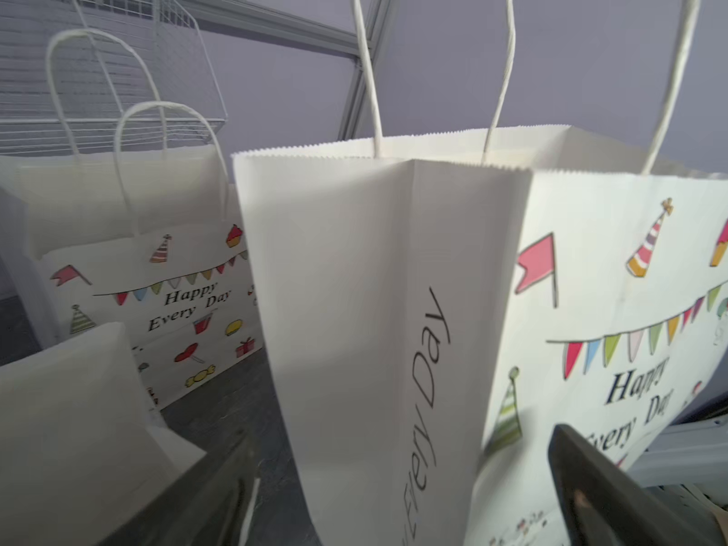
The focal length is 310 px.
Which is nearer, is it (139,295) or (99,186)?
(139,295)

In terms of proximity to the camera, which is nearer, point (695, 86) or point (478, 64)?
point (695, 86)

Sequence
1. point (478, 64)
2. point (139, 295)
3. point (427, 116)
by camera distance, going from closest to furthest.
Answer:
point (139, 295) → point (478, 64) → point (427, 116)

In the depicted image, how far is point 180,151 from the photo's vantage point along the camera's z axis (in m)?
0.384

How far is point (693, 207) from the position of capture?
0.096 m

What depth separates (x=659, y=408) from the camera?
0.141 meters

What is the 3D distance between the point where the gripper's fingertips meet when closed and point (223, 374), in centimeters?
46.9

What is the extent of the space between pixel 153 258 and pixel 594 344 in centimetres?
33.9

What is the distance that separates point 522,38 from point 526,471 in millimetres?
675

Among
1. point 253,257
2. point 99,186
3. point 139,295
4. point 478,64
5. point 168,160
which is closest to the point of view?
point 253,257

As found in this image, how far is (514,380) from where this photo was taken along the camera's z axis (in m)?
0.076

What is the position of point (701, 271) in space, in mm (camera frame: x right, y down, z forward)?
(144, 0, 115)

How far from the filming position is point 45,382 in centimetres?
20.8

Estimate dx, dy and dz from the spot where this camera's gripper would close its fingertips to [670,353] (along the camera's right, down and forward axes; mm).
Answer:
(130, -15, 30)

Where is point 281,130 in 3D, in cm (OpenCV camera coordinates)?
(-17.3, -28.8, 68.3)

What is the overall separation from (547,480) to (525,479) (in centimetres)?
1.8

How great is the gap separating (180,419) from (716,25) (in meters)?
0.909

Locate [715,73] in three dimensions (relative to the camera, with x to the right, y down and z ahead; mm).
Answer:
(520, -276, 392)

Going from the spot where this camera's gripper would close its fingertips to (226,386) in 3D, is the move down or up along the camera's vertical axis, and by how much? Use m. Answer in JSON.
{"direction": "down", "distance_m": 0.109}

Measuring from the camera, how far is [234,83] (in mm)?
555

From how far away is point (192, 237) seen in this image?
315 millimetres

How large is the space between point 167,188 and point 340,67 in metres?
0.495

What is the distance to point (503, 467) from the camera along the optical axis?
86 millimetres

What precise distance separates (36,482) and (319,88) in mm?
697

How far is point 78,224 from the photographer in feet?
1.143

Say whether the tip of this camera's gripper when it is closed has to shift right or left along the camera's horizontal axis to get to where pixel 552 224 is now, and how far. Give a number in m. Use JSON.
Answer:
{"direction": "right", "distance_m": 0.033}

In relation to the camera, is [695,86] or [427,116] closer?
[695,86]
